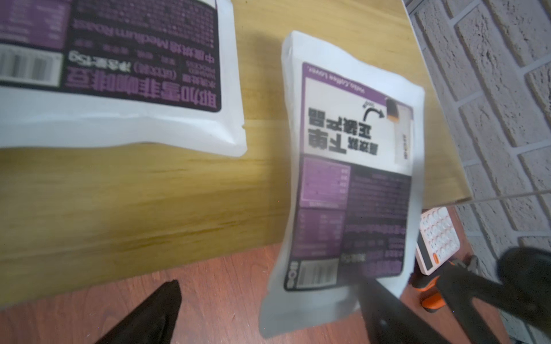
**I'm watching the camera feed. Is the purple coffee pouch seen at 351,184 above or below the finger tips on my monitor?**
above

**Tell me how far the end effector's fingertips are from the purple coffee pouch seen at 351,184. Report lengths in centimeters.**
6.2

